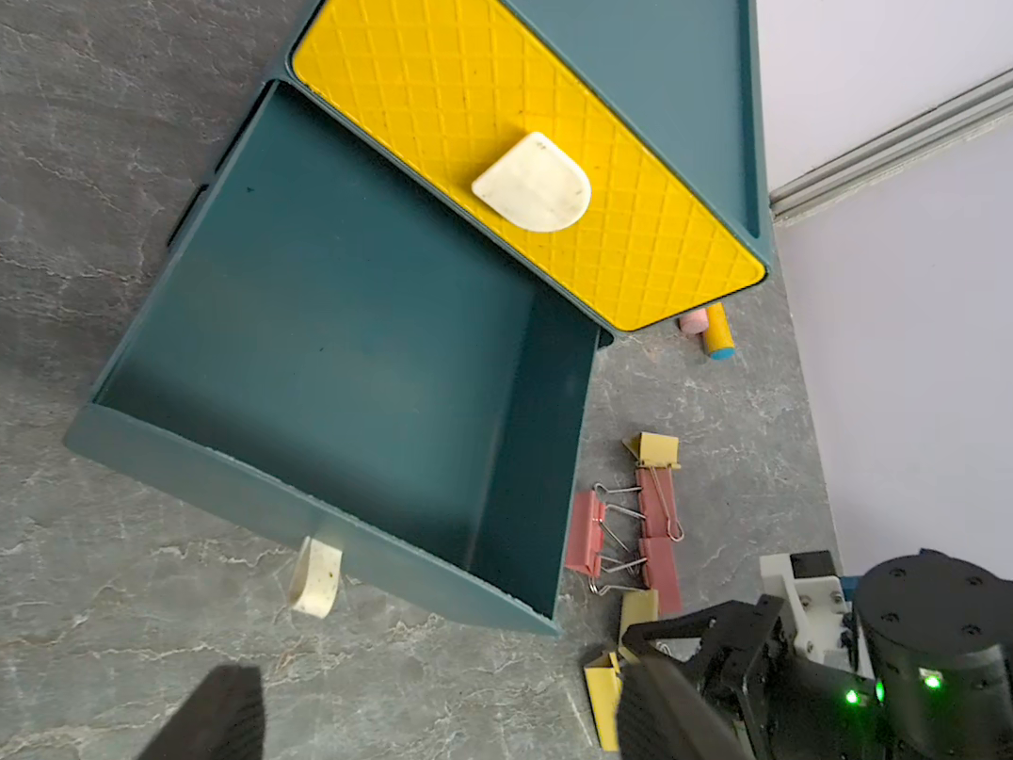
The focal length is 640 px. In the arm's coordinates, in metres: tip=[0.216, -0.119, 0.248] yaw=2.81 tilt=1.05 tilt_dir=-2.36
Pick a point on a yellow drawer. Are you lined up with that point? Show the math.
Yellow drawer: pixel (419, 56)
Spot straight below the gripper: (89, 659)
Offset right in the image: about 0.022 m
Offset up in the image: about 0.165 m
Image right, in the arm's axes = (cos(yaw), sin(yaw)) = (cos(2.81), sin(2.81)) = (-0.946, 0.326)
Image up, in the arm's axes = (-sin(yaw), cos(yaw)) = (-0.326, -0.946)
Move = offset right * image right + offset up * image up = 0.022 * (-0.946, 0.326) + 0.165 * (-0.326, -0.946) = (-0.075, -0.149) m
Target = tip + move = (0.216, -0.119) + (-0.075, -0.149) = (0.141, -0.268) m
Length of the move = sqrt((-0.075)^2 + (-0.149)^2) = 0.167 m
Lined up (within 0.02 m)? 0.167 >= 0.02, so no
